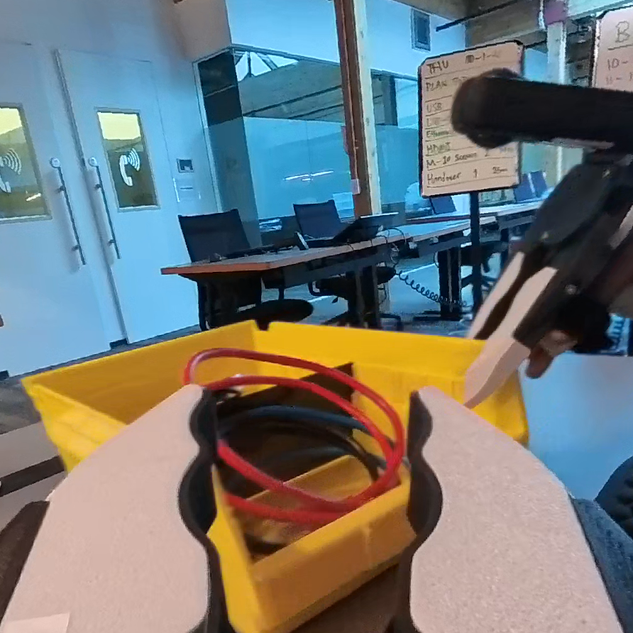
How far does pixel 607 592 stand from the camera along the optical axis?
69 mm

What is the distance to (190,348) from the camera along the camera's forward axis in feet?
1.62

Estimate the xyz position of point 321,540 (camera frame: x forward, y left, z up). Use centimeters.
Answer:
(24.0, -0.2, -10.2)

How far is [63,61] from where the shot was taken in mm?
5109

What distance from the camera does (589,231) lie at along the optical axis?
30.5 cm

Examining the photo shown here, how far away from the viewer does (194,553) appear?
76 mm

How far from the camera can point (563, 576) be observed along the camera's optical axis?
0.236ft

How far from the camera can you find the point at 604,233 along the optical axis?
0.30m

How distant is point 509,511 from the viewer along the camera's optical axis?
0.09m

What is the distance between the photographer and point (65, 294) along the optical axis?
195.43 inches
